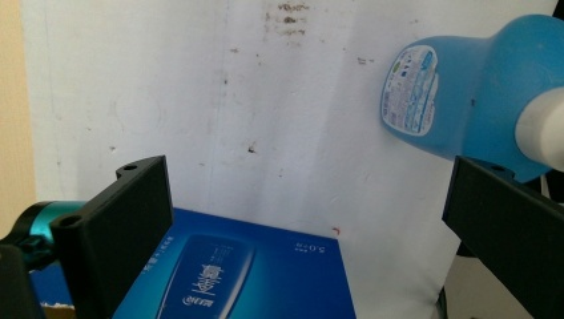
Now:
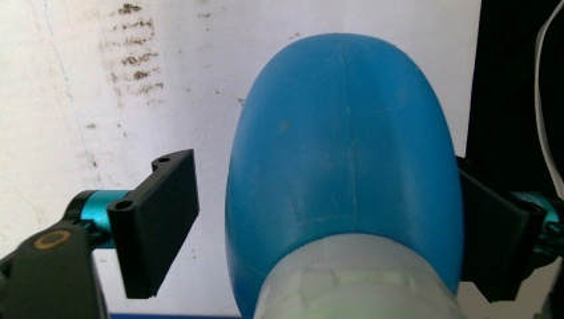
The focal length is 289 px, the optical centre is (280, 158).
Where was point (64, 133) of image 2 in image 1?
[209, 51]
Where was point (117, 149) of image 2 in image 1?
[249, 74]
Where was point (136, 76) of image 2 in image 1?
[285, 20]
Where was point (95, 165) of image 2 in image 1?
[225, 83]
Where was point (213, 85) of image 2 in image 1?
[343, 43]
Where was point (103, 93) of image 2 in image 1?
[253, 27]
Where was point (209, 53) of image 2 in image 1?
[348, 18]
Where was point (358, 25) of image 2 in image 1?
[461, 26]
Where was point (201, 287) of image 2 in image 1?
[277, 202]
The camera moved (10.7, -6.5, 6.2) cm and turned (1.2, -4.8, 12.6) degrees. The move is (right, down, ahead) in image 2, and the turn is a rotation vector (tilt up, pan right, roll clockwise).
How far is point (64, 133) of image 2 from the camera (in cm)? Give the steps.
Match in image 1: (209, 51)
Lens distortion: small
Corrected for the turn = (209, 51) rotated by (-1.2, 4.8, -12.6) degrees = (214, 75)
Parallax in x = 214 - 64 = 150 px
Pixels from centre = 214 - 280 = -66 px
Depth = (focal length * move right - pixels from centre * move ahead) / parallax = (289 * 10.7 - (-66) * 6.2) / 150 = (3092.3 - (-409.2)) / 150 = 3501.5 / 150 = 23.3 cm
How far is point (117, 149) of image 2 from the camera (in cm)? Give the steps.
Match in image 1: (249, 74)
Lens distortion: small
Corrected for the turn = (249, 74) rotated by (-1.2, 4.8, -12.6) degrees = (257, 87)
Parallax in x = 257 - 117 = 140 px
Pixels from centre = 257 - 280 = -23 px
Depth = (focal length * move right - pixels from centre * move ahead) / parallax = (289 * 10.7 - (-23) * 6.2) / 140 = (3092.3 - (-142.6)) / 140 = 3234.9 / 140 = 23.1 cm
